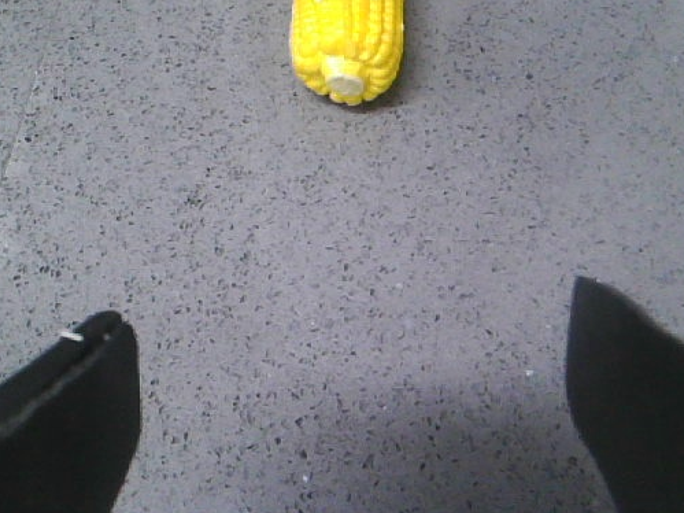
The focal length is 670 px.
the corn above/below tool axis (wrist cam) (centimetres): up 2.8
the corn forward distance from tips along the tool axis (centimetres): 18.8
